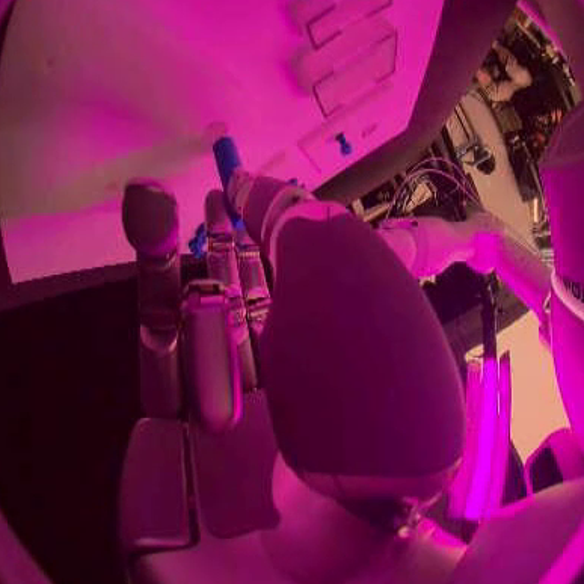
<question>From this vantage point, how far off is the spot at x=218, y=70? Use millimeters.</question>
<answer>79 millimeters</answer>
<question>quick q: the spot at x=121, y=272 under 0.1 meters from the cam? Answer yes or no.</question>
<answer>no</answer>
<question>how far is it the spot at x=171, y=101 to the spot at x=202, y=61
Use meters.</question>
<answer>0.027 meters</answer>
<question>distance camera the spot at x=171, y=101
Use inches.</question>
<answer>3.2 inches</answer>
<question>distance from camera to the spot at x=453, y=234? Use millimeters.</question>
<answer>383 millimeters</answer>
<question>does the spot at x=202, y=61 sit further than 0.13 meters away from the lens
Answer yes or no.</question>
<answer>no</answer>
